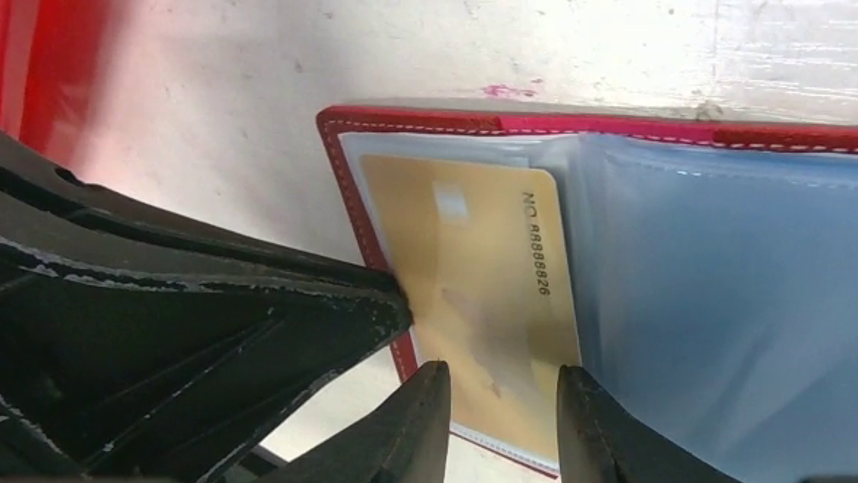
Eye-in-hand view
Query: Verify: TCP axis passes within 4.3 cm of the gold credit card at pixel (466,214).
[A] No [B] Yes
Result: B
